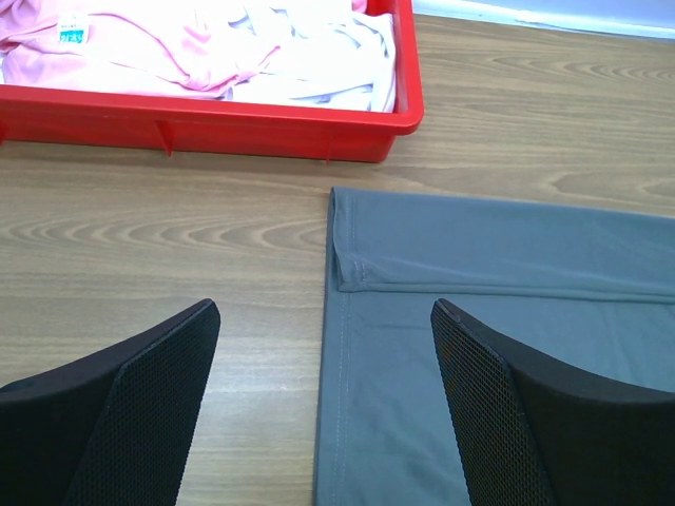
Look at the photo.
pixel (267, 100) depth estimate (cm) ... 37.4
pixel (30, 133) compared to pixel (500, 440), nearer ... pixel (500, 440)
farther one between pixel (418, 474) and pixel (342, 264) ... pixel (342, 264)
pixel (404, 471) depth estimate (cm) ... 30.7
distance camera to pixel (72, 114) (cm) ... 32.0
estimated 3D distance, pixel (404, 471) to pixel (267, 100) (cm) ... 33.1
